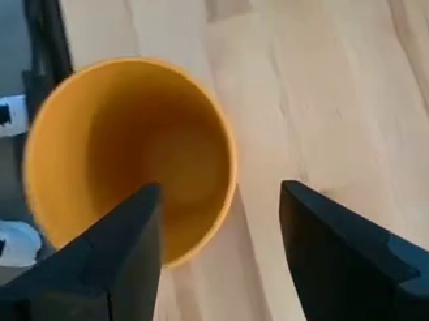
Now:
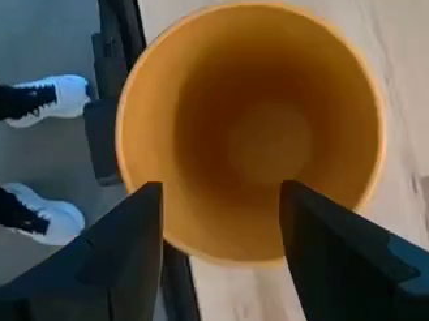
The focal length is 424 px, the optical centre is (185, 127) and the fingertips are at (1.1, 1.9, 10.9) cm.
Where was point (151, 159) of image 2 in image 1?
[62, 189]
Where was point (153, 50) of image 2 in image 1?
[57, 94]
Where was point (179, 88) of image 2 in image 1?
[88, 124]
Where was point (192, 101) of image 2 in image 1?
[102, 134]
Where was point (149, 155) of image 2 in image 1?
[60, 186]
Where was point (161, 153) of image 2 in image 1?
[73, 183]
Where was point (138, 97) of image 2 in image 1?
[48, 134]
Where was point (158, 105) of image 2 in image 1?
[68, 140]
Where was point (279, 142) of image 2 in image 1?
[191, 165]
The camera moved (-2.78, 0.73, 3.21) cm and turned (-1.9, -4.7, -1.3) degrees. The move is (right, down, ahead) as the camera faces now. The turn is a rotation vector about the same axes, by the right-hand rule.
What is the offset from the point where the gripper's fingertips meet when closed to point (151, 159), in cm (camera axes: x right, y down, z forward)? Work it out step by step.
In image 1: (62, 189)
Lens distortion: small
Corrected for the turn = (62, 189) rotated by (1.9, 4.7, 1.3) degrees = (98, 171)
Parallax in x = 98 − 151 = -53 px
Pixels from centre = 98 − 185 = -87 px
Depth = (focal length × move right − pixels from centre × move ahead) / parallax = (424 × (-2.78) − (-87) × 3.21) / (-53) = (-1178.72 − (-279.27)) / (-53) = -899.45 / (-53) = 17.0 cm
Right of the camera = (x − centre x) × depth / focal length = (151 − 185) × 17.0 / 424 = -1.4 cm
Down from the camera = (y − centre y) × depth / focal length = (159 − 127) × 17.0 / 424 = 1.3 cm
Offset = (right, down, depth) − fingertips = (-1.4, 1.3, 17.0) − (1.1, 1.9, 10.9) = (-2.5, -0.6, 6.1) cm
Between the fingers? no
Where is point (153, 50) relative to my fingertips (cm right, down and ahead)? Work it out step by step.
In image 1: (57, 94)
Lens distortion: small
Corrected for the turn = (57, 94) rotated by (1.9, 4.7, 1.3) degrees = (95, 78)
Parallax in x = 95 − 153 = -58 px
Pixels from centre = 95 − 185 = -90 px
Depth = (focal length × move right − pixels from centre × move ahead) / parallax = (424 × (-2.78) − (-90) × 3.21) / (-58) = (-1178.72 − (-288.9)) / (-58) = -889.82 / (-58) = 15.3 cm
Right of the camera = (x − centre x) × depth / focal length = (153 − 185) × 15.3 / 424 = -1.2 cm
Down from the camera = (y − centre y) × depth / focal length = (50 − 127) × 15.3 / 424 = -2.8 cm
Offset = (right, down, depth) − fingertips = (-1.2, -2.8, 15.3) − (1.1, 1.9, 10.9) = (-2.3, -4.7, 4.4) cm
Between the fingers? no
